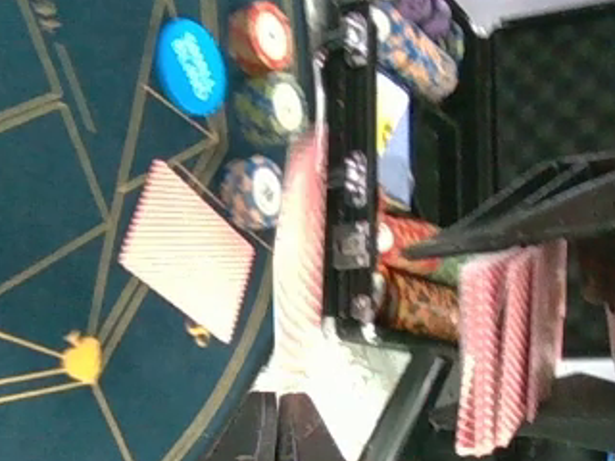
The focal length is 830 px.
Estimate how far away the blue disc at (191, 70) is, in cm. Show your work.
Actual size ≈ 5.2 cm
Opposite edges: (191, 20), (191, 116)
Apparent size = 116 − 20 = 96 px
Distance = focal length × actual size ÷ apparent size = 830 × 5.2 ÷ 96 = 45.0 cm
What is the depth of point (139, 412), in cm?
39.8
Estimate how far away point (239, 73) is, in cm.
48.3
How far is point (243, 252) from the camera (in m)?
0.47
